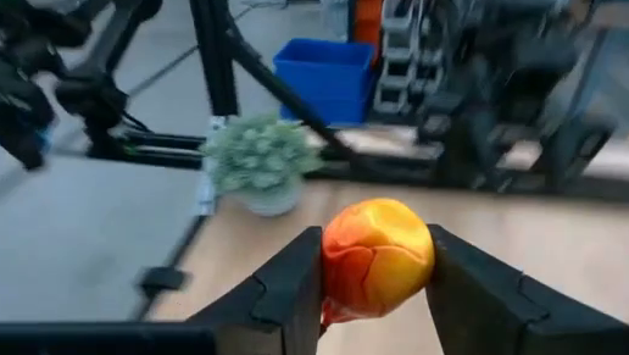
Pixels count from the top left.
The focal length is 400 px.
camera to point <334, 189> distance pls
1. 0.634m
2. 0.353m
1
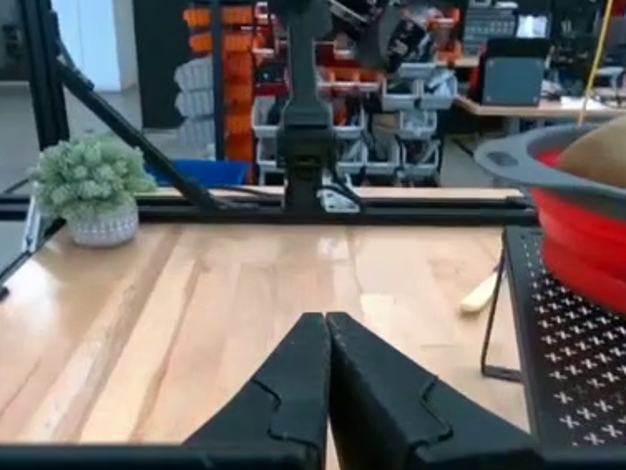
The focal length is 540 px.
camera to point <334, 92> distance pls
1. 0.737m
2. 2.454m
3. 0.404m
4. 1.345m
2
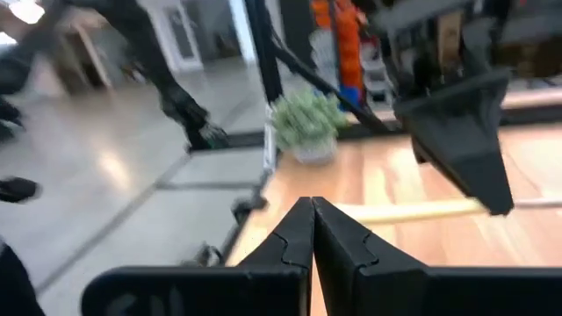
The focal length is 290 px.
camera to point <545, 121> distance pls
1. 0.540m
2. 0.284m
1
